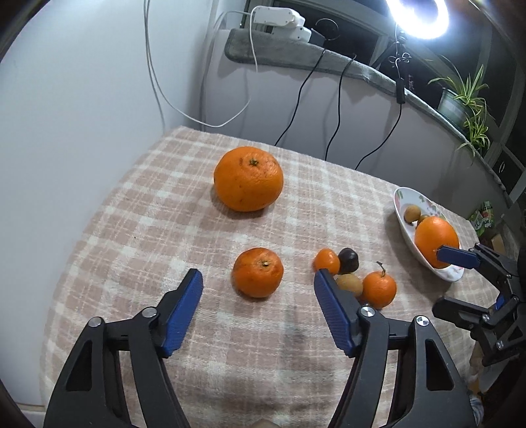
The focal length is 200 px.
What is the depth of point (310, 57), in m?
0.321
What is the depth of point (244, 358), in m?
0.119
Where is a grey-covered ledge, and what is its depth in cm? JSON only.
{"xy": [296, 55], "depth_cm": 32.3}
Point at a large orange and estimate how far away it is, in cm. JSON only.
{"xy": [248, 178], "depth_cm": 18.2}
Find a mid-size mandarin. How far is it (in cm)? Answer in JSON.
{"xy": [257, 272], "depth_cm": 13.9}
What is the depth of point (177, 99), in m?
0.305
